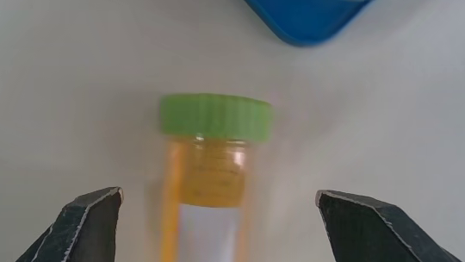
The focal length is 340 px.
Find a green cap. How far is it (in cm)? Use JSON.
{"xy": [219, 116], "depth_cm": 11.0}
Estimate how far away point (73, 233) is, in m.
0.068
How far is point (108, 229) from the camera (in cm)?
8.7
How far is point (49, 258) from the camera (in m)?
0.063
